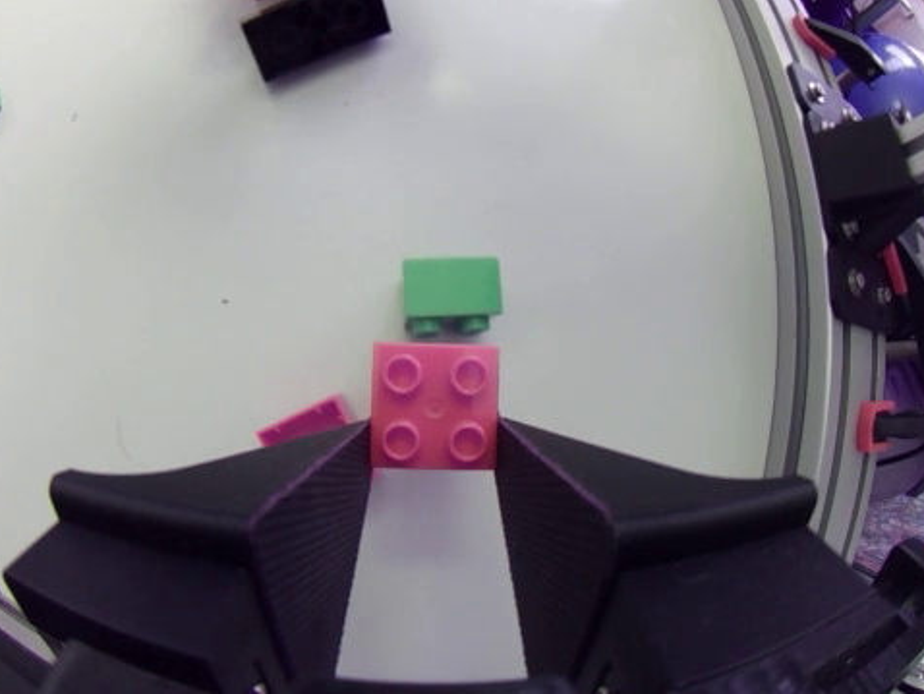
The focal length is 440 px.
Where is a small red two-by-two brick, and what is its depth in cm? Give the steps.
Pixel: (435, 406)
Endpoints: (370, 405), (497, 405)
Size in pixels = 497 − 370 = 127 px
True size ≈ 3.1 cm
Distance = focal length × true size ÷ size in pixels = 440 × 3.1 ÷ 127 = 10.7 cm
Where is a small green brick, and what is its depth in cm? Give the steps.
Pixel: (451, 294)
Endpoints: (403, 298), (501, 298)
Size in pixels = 501 − 403 = 98 px
True size ≈ 3.1 cm
Distance = focal length × true size ÷ size in pixels = 440 × 3.1 ÷ 98 = 13.9 cm
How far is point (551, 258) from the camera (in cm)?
17.6
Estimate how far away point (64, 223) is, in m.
0.159
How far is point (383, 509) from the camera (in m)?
0.157
